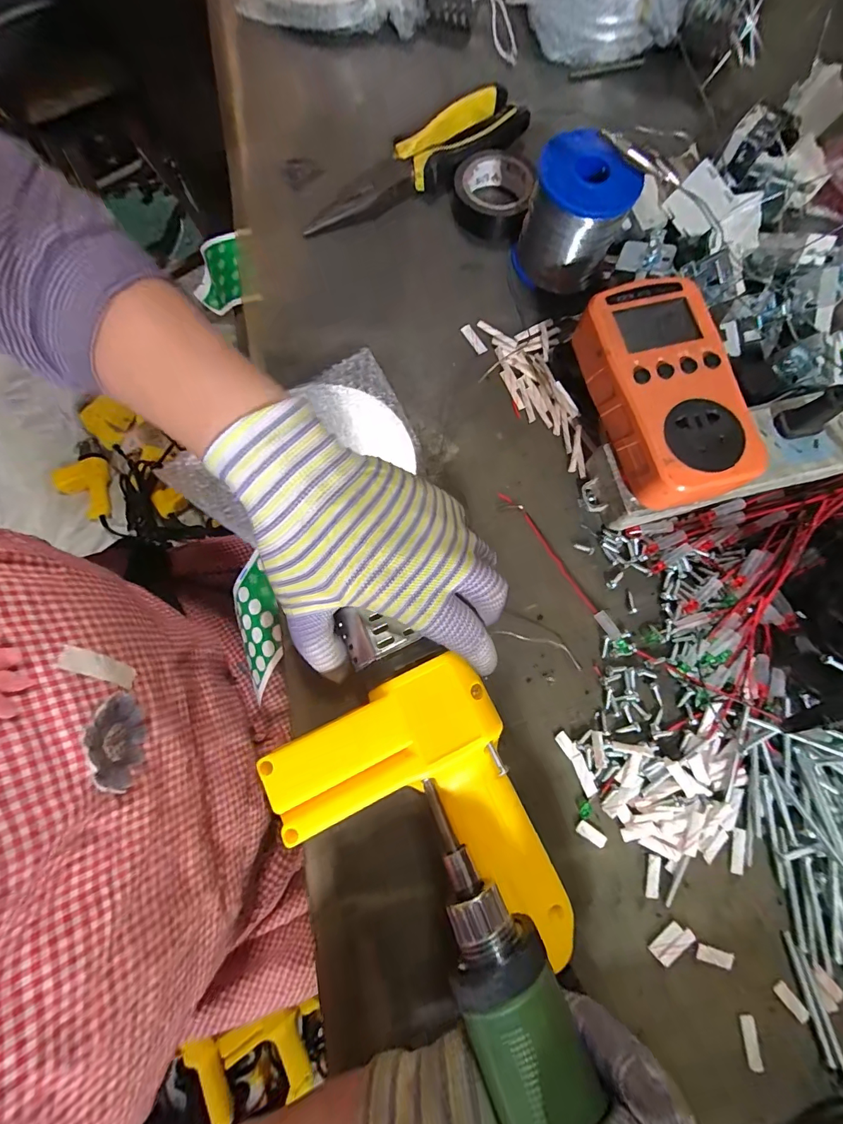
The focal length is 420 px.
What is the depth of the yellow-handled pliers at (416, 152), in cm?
32.1
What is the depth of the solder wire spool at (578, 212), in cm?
28.9
